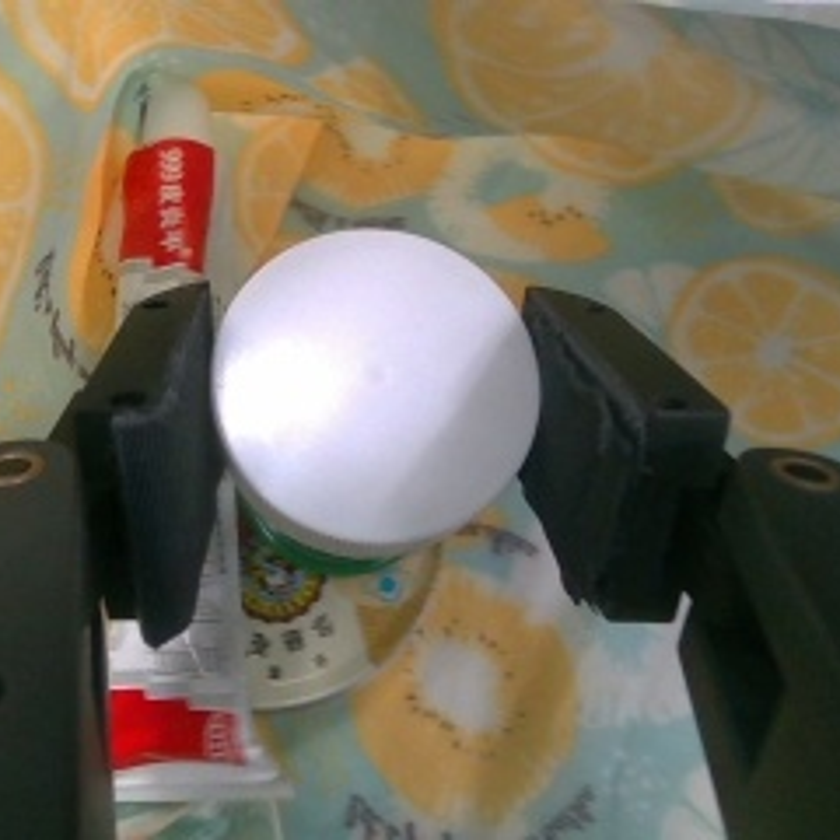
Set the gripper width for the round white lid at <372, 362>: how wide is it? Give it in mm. I'd estimate 43 mm.
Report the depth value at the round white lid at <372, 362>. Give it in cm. Roughly 9.8 cm from the viewpoint.
